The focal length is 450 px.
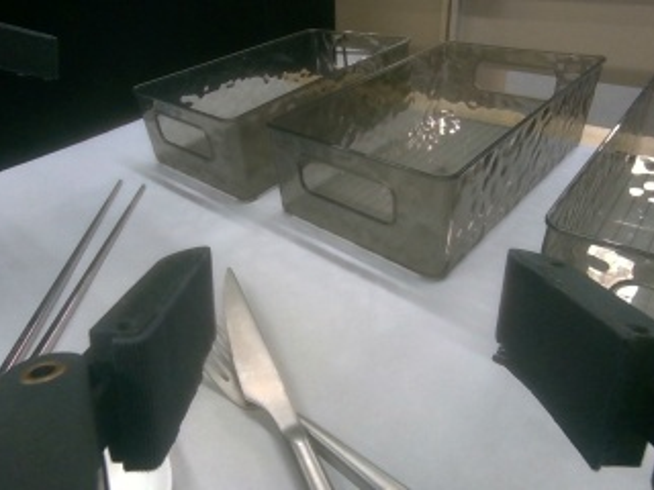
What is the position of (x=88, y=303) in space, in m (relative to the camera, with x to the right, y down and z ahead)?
(-0.162, 0.040, 0.298)

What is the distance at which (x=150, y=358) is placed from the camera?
67 millimetres

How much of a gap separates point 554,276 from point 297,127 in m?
0.29

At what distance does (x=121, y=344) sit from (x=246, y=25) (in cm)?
76.7

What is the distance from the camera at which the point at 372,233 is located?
0.30m

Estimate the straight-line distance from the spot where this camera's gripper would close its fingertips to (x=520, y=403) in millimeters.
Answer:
154

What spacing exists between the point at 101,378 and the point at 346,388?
0.18 meters

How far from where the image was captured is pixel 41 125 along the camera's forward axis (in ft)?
1.98

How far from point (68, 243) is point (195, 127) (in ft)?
0.46

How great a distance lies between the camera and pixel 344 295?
0.938 ft

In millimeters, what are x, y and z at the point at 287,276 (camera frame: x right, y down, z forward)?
(-27, 22, 304)

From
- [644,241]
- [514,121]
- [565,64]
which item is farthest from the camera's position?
[514,121]

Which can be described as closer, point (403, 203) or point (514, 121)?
point (403, 203)

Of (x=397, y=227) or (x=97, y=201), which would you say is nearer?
(x=397, y=227)

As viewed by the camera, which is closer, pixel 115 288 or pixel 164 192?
pixel 115 288

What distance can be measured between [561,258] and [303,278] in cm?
15.7

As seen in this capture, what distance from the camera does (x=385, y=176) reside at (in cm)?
26.6

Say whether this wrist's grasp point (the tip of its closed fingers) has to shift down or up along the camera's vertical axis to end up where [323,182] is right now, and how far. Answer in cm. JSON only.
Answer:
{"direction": "up", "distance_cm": 5.0}

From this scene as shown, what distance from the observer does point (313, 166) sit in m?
0.31

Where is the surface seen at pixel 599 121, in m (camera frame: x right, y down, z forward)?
(0.358, -0.163, 0.588)

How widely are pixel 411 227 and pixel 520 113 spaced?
263 millimetres

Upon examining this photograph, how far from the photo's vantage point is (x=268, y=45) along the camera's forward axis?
1.723 ft

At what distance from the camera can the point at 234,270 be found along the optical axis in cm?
31.4

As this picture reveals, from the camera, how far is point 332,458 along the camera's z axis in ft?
0.66

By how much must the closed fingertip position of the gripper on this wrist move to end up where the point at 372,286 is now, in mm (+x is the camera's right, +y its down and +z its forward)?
(24, 21, 178)

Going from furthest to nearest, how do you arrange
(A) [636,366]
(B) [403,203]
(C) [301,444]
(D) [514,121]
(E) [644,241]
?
1. (D) [514,121]
2. (E) [644,241]
3. (B) [403,203]
4. (C) [301,444]
5. (A) [636,366]

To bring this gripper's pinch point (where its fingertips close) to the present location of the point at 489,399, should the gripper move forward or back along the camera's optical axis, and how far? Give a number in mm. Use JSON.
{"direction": "forward", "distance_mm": 108}
